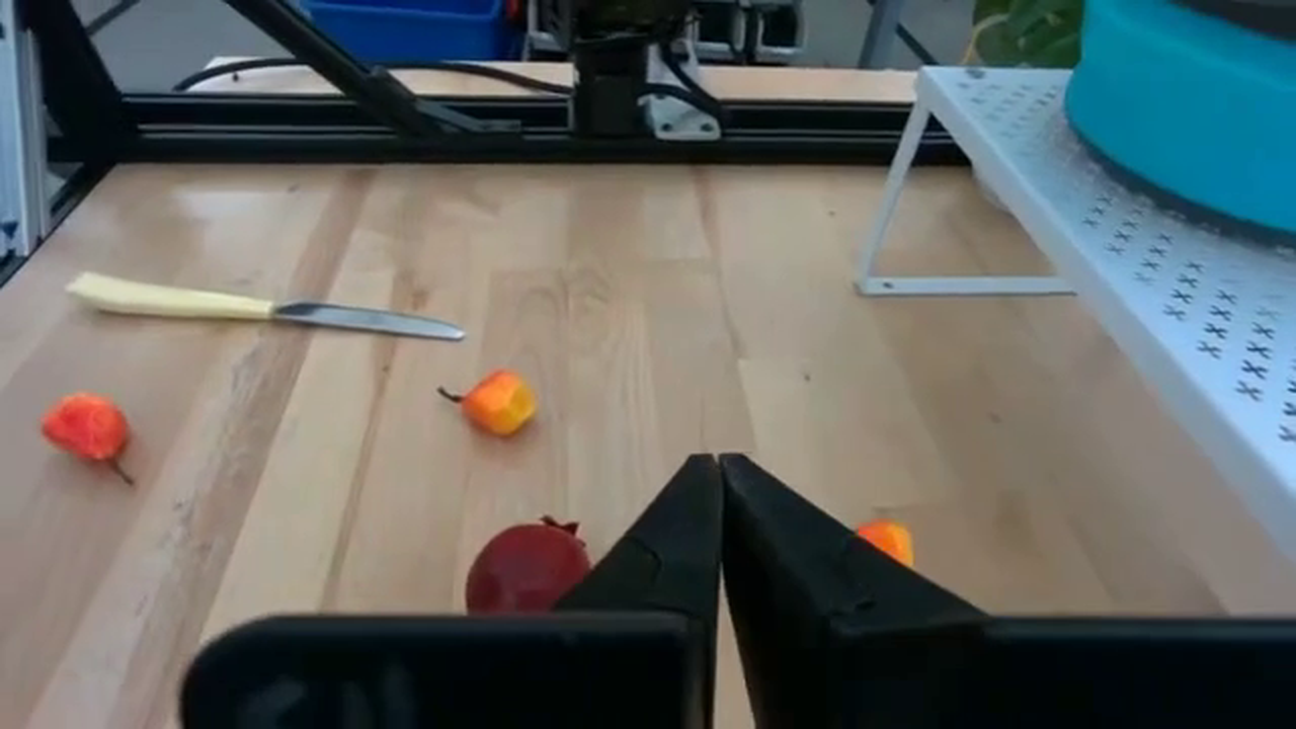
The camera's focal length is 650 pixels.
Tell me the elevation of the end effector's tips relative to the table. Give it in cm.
17.0cm
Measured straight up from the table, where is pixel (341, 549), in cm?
0.0cm
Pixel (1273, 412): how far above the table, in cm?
13.8cm
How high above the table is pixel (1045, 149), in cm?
13.7cm
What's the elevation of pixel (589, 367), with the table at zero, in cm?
0.0cm
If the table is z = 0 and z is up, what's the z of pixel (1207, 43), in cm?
19.6cm
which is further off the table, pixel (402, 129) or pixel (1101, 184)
pixel (1101, 184)
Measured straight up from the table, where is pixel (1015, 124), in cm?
13.7cm
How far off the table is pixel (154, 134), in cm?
1.6cm
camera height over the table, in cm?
26.2cm
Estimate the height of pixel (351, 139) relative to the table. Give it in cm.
1.7cm
